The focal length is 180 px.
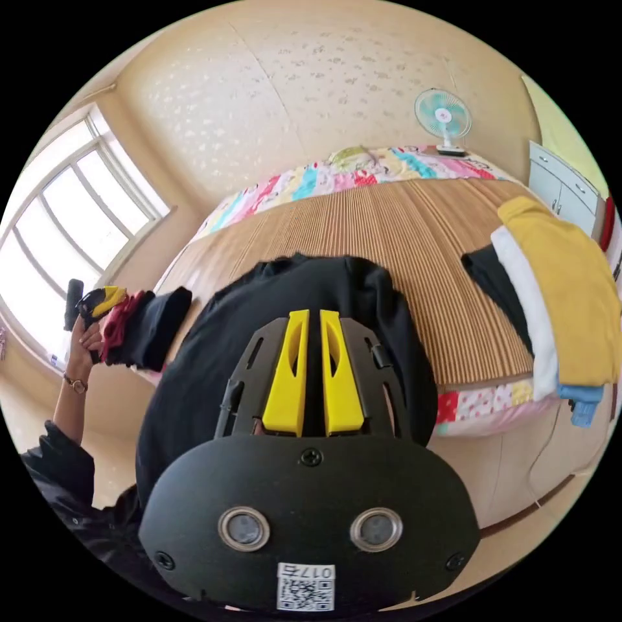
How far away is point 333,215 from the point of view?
577mm

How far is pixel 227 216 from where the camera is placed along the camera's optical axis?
3.574 ft

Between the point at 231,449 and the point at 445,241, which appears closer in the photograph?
the point at 231,449

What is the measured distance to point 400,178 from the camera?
1.972 feet

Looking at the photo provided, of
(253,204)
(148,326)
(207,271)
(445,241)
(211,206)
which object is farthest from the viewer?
(211,206)

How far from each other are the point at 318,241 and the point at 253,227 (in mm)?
417

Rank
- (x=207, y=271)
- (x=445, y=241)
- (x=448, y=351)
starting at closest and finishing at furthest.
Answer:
(x=448, y=351) < (x=445, y=241) < (x=207, y=271)

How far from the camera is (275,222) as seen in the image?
70.0 centimetres

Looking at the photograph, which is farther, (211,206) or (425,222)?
(211,206)

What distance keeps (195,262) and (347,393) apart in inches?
40.35

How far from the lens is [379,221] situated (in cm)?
47.2

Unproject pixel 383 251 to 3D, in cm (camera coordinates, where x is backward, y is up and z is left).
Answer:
(-40.0, 16.0, -17.8)

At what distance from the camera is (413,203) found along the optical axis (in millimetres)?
473

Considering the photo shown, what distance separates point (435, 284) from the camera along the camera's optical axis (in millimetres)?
306

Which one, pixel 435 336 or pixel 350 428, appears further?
pixel 435 336

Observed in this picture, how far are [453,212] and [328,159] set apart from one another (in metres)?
1.12

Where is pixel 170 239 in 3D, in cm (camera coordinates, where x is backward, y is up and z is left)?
(-133.8, 74.5, 133.7)

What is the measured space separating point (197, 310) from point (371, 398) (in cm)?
64.3

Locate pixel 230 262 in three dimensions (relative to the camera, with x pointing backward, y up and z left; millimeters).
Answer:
(-641, 210, 303)

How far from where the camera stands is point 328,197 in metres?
0.68

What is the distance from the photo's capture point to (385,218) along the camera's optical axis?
1.552ft

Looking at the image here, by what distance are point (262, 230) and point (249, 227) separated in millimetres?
130

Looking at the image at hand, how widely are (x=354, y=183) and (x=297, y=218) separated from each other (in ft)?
1.16
